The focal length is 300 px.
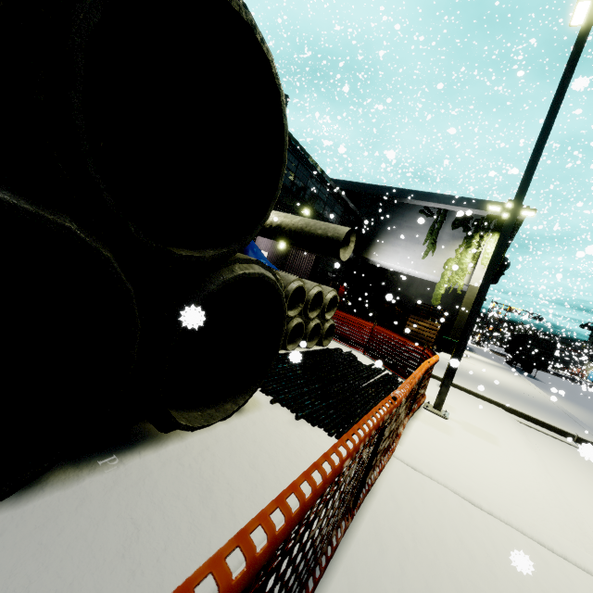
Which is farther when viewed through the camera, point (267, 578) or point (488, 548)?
point (488, 548)

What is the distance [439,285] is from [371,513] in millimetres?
21771

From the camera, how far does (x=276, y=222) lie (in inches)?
410

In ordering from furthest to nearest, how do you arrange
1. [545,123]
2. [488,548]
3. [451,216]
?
[451,216], [545,123], [488,548]

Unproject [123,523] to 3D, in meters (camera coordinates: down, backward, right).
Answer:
(1.51, -1.98, -1.15)

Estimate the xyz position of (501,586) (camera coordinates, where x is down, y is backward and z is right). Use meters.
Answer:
(2.26, -2.31, 1.60)

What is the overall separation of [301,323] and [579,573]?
19.3 ft

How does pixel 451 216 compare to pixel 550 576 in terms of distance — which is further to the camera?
pixel 451 216

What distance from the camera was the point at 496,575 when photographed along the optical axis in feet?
7.89

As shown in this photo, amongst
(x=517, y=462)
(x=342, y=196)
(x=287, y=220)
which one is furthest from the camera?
(x=342, y=196)

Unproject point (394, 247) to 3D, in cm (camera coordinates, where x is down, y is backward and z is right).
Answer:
(-390, -2380, 785)

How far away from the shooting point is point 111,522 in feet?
6.42

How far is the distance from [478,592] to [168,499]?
7.92 feet

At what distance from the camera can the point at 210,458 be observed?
285 centimetres

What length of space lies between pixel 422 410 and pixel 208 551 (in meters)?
5.65

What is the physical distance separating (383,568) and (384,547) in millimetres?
202

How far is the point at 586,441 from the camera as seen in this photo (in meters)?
8.46

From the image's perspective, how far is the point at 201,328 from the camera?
15.6 ft

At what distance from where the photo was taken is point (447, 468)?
4266 millimetres

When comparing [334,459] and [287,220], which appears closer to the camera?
[334,459]

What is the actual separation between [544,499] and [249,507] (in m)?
4.56

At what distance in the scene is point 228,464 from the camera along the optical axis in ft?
9.30

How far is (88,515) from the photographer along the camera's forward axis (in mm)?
1941
